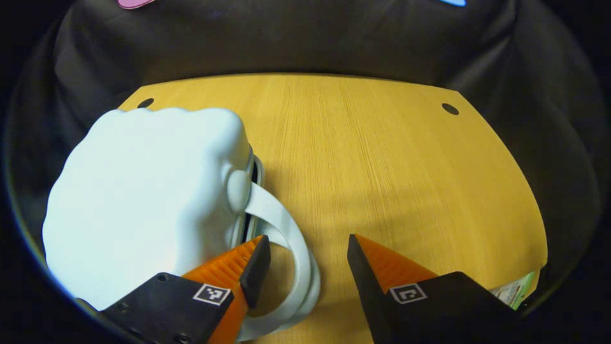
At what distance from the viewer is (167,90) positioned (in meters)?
0.439

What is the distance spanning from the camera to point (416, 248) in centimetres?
21.2

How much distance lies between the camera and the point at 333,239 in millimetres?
224

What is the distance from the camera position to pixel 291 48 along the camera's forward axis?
449mm

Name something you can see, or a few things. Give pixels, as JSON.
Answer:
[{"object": "white suitcase", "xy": [145, 197]}]

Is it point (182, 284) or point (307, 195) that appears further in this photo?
point (307, 195)

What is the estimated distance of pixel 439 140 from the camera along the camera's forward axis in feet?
1.081

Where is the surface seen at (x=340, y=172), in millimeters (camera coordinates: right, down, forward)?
(49, 1, 282)

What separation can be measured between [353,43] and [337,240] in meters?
0.522

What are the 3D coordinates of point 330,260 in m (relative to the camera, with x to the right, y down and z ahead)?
(0.027, 0.112, 0.208)

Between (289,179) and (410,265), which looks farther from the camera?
(289,179)

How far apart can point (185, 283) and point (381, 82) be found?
0.567 meters

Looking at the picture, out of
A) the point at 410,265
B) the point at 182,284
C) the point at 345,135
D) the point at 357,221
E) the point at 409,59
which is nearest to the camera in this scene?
the point at 182,284

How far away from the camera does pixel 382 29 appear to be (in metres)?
0.376

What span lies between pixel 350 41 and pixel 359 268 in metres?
0.557

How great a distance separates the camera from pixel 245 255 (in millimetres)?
115

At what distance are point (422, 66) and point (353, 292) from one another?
0.612m

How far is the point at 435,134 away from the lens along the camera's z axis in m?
0.338
